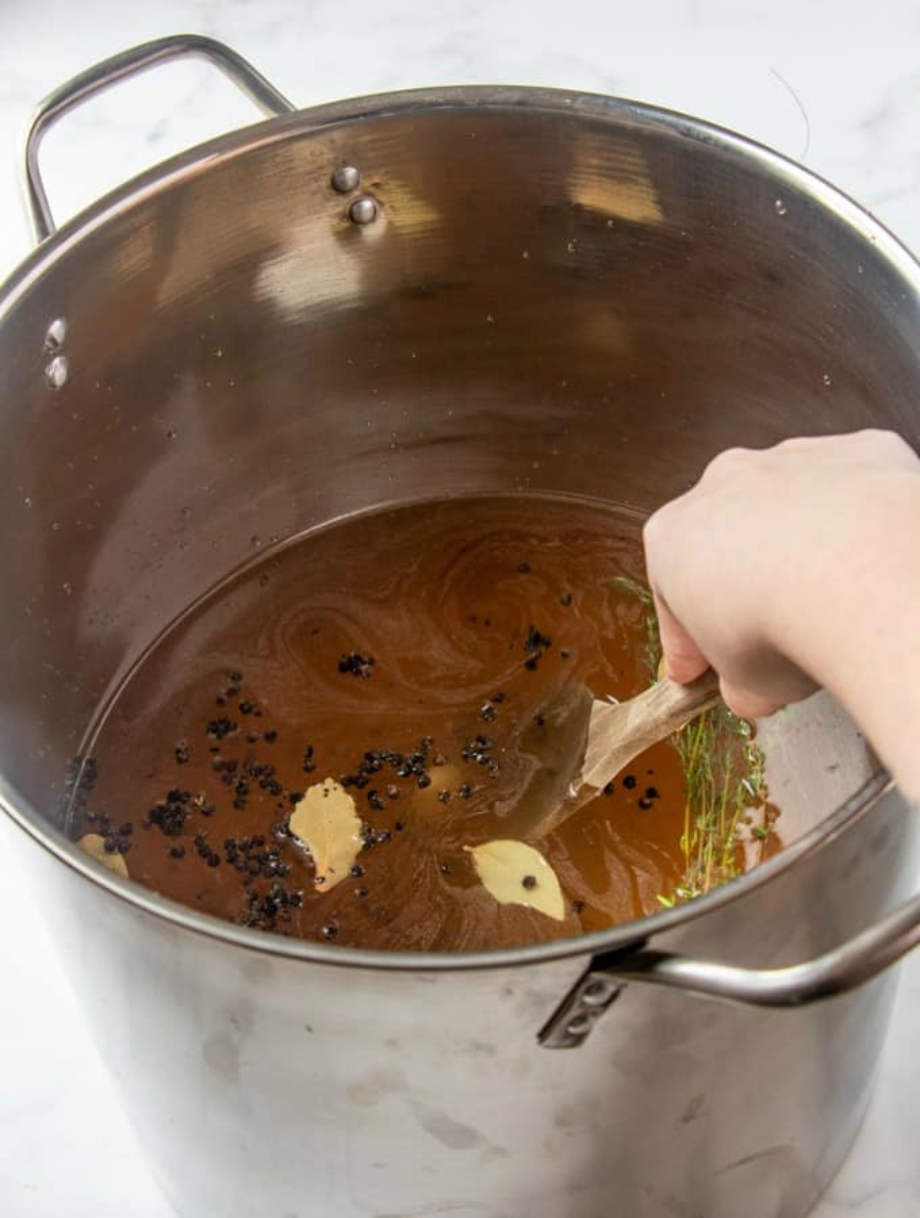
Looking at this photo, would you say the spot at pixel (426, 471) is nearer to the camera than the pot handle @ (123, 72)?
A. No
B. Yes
A. No
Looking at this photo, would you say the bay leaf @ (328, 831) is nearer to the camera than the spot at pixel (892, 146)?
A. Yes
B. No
A. Yes
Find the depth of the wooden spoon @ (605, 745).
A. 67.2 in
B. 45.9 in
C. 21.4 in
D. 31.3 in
B. 45.9 in
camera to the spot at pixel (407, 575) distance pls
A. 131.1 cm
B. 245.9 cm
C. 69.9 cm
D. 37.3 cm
A. 131.1 cm
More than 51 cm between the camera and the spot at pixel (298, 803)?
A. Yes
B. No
A. Yes
